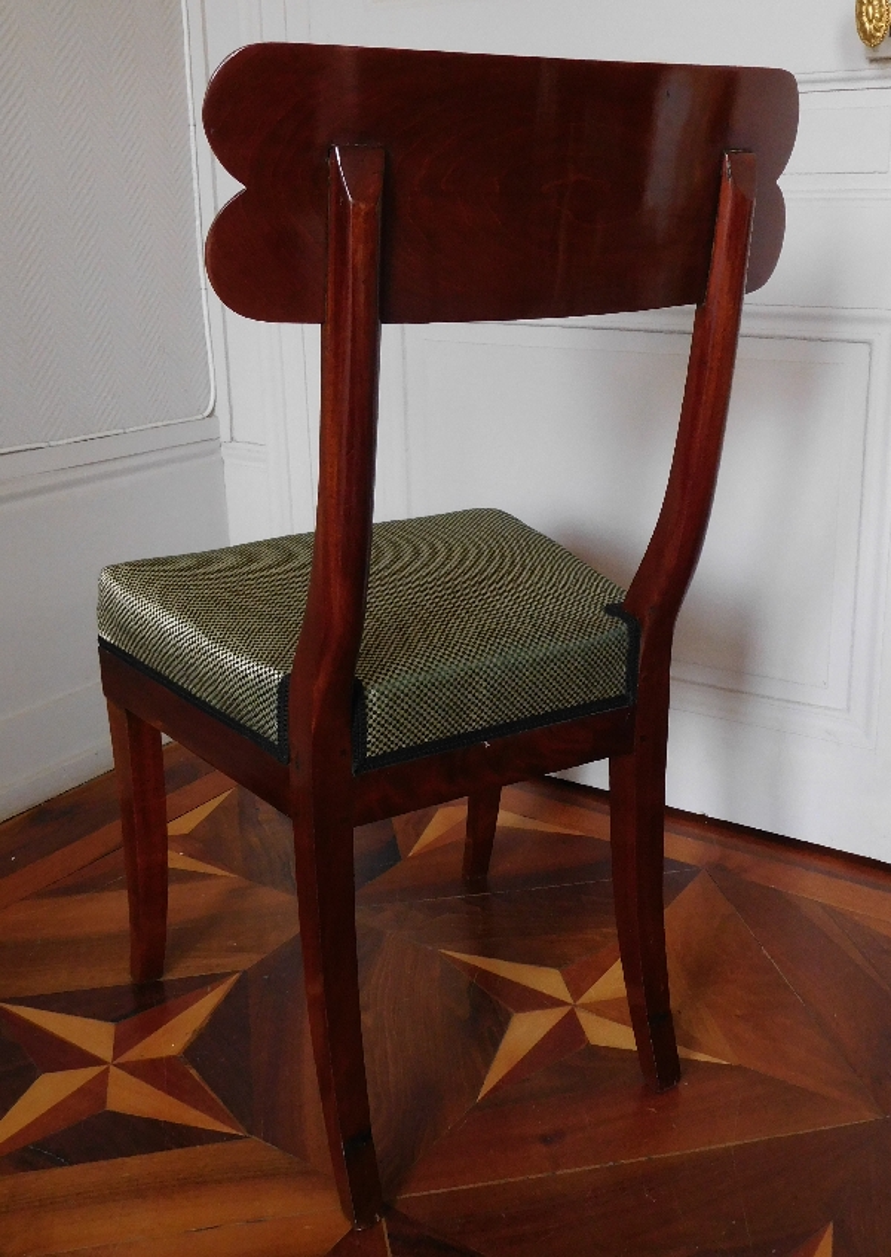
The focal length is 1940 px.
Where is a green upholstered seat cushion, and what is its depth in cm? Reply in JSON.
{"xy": [419, 639], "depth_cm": 173.1}
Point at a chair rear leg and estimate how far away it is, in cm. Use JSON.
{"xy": [337, 1003], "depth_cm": 170.6}
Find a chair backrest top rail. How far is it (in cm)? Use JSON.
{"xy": [489, 177], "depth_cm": 150.9}
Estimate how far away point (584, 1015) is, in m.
2.05
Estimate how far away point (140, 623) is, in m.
1.86
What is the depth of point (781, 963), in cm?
215.8
